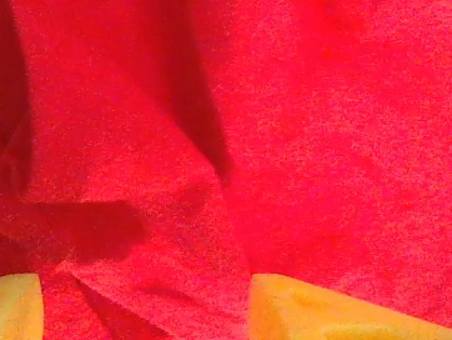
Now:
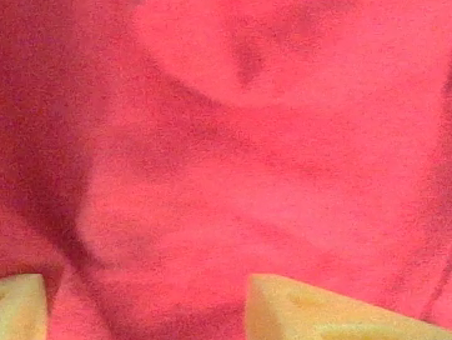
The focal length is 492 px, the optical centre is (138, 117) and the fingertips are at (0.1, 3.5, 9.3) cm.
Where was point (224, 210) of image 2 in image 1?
[329, 139]
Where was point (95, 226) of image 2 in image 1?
[227, 143]
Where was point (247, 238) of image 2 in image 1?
[346, 168]
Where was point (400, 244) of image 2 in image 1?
out of view
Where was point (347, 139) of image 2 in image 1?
[436, 79]
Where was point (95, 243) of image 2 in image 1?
[225, 160]
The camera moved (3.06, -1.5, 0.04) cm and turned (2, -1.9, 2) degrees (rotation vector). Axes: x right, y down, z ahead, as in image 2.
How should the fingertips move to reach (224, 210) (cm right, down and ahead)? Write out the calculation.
In image 1: (329, 139)
Lens distortion: small
With the camera's turn undone = (329, 139) rotated by (-2, 1.9, -2) degrees = (349, 150)
Parallax in x = 349 − 224 = 125 px
Pixels from centre = 349 − 138 = 211 px
Depth = (focal length × move right − pixels from centre × move ahead) / parallax = (492 × 3.06 − 211 × 0.04) / 125 = (1505.52 − 8.44) / 125 = 1497.08 / 125 = 12.0 cm
Right of the camera = (x − centre x) × depth / focal length = (224 − 138) × 12.0 / 492 = 2.1 cm
Down from the camera = (y − centre y) × depth / focal length = (210 − 117) × 12.0 / 492 = 2.3 cm
Offset = (right, down, depth) − fingertips = (2.1, 2.3, 12.0) − (0.1, 3.5, 9.3) = (2.0, -1.2, 2.7) cm
Between the fingers? no
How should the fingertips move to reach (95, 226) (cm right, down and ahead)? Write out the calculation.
In image 1: (227, 143)
Lens distortion: small
With the camera's turn undone = (227, 143) rotated by (-2, 1.9, -2) degrees = (245, 157)
Parallax in x = 245 − 95 = 150 px
Pixels from centre = 245 − 138 = 107 px
Depth = (focal length × move right − pixels from centre × move ahead) / parallax = (492 × 3.06 − 107 × 0.04) / 150 = (1505.52 − 4.28) / 150 = 1501.24 / 150 = 10.0 cm
Right of the camera = (x − centre x) × depth / focal length = (95 − 138) × 10.0 / 492 = -0.9 cm
Down from the camera = (y − centre y) × depth / focal length = (226 − 117) × 10.0 / 492 = 2.2 cm
Offset = (right, down, depth) − fingertips = (-0.9, 2.2, 10.0) − (0.1, 3.5, 9.3) = (-1.0, -1.3, 0.7) cm
Between the fingers? maybe
